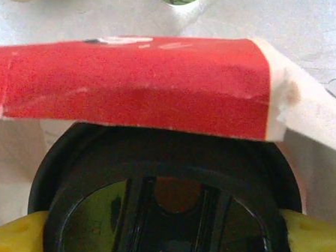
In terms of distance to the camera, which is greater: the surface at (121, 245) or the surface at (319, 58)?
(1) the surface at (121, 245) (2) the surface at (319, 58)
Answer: (2)
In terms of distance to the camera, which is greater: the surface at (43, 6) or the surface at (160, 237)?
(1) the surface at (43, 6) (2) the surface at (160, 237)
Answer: (1)
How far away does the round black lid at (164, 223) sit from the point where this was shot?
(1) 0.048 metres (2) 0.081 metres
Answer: (2)
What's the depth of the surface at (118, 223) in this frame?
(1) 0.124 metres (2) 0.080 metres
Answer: (2)
